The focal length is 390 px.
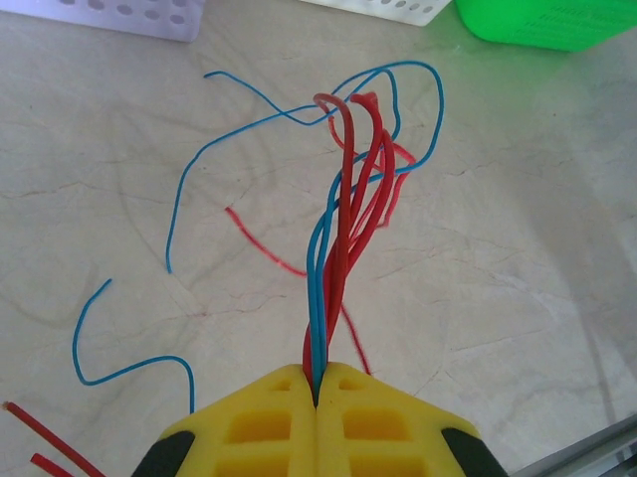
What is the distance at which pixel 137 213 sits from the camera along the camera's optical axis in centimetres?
22.7

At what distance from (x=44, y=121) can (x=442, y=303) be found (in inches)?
11.28

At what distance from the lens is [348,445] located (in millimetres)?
59

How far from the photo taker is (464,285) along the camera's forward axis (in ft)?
1.01

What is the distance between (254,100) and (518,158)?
0.848 feet

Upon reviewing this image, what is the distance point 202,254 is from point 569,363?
0.32 m

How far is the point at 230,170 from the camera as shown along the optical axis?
0.26m

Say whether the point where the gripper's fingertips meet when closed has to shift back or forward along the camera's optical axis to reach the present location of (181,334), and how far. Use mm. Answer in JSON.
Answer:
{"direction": "forward", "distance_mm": 128}

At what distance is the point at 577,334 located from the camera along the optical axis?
1.135 feet

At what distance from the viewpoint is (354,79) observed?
1.041 ft

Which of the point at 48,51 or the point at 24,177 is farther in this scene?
the point at 48,51

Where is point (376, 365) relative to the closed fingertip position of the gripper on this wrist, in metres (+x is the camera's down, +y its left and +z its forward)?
(0.049, -0.042, 0.170)

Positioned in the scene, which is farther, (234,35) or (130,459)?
(234,35)

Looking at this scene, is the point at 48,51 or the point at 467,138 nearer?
the point at 48,51

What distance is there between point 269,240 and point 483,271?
18.3 cm

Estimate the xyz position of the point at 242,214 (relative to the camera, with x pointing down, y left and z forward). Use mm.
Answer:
(-17, 45, 252)

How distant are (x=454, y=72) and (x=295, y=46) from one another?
16.2 cm

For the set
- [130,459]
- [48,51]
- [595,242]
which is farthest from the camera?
[595,242]

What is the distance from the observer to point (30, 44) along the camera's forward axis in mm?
227

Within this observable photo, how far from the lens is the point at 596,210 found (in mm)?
403

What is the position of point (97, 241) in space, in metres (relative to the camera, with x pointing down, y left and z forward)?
(0.001, 0.120, 0.215)

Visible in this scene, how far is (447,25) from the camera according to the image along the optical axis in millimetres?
381

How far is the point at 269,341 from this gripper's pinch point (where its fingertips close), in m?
0.15

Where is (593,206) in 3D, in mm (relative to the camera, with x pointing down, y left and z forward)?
(-35, -292, 402)

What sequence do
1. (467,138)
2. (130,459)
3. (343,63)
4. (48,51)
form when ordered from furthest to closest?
1. (467,138)
2. (343,63)
3. (48,51)
4. (130,459)

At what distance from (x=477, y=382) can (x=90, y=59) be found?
34.4cm

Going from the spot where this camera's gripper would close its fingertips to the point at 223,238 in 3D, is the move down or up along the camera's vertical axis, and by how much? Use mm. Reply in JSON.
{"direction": "up", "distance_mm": 36}
